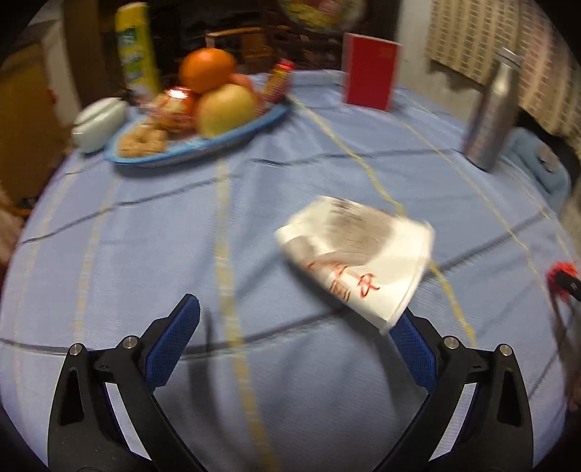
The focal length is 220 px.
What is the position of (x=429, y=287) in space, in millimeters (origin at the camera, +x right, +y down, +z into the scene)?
(105, 42, 142)

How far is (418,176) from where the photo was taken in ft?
0.747

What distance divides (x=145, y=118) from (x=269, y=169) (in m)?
0.321

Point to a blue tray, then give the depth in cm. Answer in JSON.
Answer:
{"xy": [251, 127], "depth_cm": 24.8}

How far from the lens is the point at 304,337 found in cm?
12.5

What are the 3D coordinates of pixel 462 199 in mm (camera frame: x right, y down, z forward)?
(203, -39, 206)

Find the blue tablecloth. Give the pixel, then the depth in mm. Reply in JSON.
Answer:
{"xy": [181, 236], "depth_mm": 173}

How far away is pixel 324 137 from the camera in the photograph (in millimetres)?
277

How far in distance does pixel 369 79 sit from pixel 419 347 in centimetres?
41.6

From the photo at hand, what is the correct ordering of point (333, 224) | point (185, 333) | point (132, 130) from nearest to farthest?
point (185, 333) < point (333, 224) < point (132, 130)

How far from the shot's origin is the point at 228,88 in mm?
232

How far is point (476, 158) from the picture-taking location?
0.824ft

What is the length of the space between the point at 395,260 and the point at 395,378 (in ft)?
0.251

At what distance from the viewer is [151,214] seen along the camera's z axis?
192mm

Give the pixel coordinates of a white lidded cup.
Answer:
[96,121]

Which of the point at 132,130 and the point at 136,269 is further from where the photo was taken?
the point at 132,130

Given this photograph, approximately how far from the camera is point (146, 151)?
0.232m

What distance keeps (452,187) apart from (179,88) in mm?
389

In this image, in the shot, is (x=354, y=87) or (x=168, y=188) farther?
(x=354, y=87)

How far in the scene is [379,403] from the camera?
95 mm
